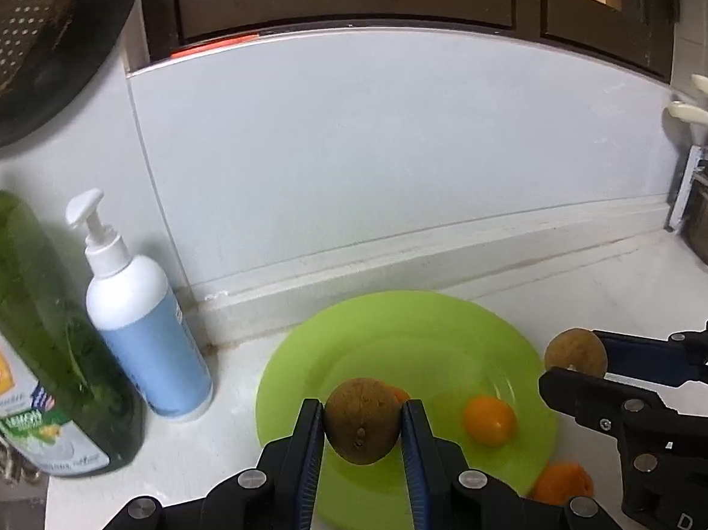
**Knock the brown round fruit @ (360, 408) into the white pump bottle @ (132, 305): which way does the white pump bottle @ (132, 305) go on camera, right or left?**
left

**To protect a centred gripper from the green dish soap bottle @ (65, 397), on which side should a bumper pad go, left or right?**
left

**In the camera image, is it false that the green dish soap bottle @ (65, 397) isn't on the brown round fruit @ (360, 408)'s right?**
no

